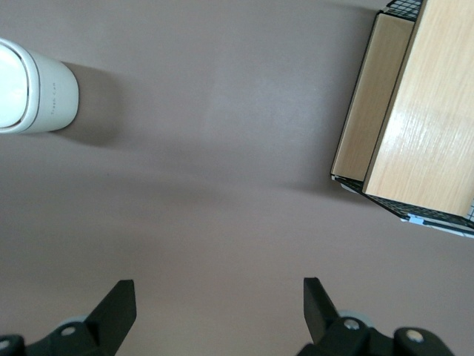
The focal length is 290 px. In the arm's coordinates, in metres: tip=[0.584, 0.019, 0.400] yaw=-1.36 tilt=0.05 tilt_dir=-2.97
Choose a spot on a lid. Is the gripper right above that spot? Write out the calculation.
Lid: at (13, 79)
Spot straight below the gripper: (236, 168)
Offset right in the picture ≈ -0.298 m
Offset up in the picture ≈ 0.151 m
Picture right, in the arm's axes = (cos(yaw), sin(yaw)) = (cos(-1.36), sin(-1.36)) = (0.209, -0.978)
Picture up, in the arm's axes = (-sin(yaw), cos(yaw)) = (0.978, 0.209)
Move = offset right × picture right + offset up × picture up = -0.298 × (0.209, -0.978) + 0.151 × (0.978, 0.209) = (0.085, 0.323) m
Target = tip + move = (0.584, 0.019) + (0.085, 0.323) = (0.669, 0.342) m
Distance to move = √(0.085² + 0.323²) = 0.334 m
Lined up (within 0.02 m)? 0.334 ≥ 0.02, so no
